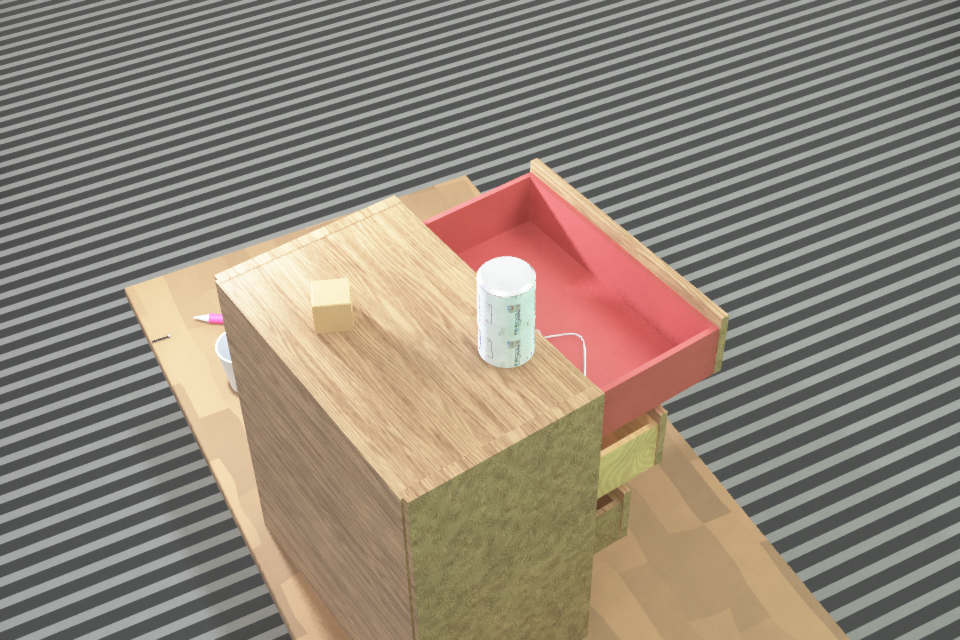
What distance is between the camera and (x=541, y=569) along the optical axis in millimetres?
1707

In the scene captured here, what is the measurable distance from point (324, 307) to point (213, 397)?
697 mm

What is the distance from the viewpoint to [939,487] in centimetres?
296.0

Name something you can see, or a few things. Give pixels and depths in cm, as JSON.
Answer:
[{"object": "cube", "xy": [332, 305], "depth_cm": 160.0}]

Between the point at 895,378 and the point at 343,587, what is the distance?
1813mm

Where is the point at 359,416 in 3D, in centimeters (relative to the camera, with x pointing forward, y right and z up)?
(153.5, -13.5, -10.8)

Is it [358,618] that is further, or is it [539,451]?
[358,618]

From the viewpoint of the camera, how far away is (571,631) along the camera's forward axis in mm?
1861

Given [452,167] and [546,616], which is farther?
[452,167]

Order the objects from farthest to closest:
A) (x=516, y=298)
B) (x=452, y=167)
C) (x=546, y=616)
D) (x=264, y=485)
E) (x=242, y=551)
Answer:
(x=452, y=167) → (x=242, y=551) → (x=264, y=485) → (x=546, y=616) → (x=516, y=298)

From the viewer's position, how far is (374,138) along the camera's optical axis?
389.3 cm

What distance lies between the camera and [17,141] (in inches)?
153.91

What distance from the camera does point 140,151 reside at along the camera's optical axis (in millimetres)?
3867

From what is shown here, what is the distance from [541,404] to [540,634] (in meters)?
0.418

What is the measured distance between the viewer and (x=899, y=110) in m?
3.951

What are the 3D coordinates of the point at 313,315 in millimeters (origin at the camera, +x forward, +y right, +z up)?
(1608, -196, 5)

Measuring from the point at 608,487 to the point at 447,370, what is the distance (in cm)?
30.3

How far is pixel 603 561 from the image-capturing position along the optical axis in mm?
1990
